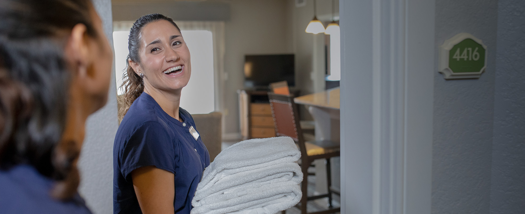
Q: Sanity check: how long is the folded white towel at <249, 180> really? Answer in a sentence.
A: Based on the photo, the length of the folded white towel at <249, 180> is estimated at 0.35 m.
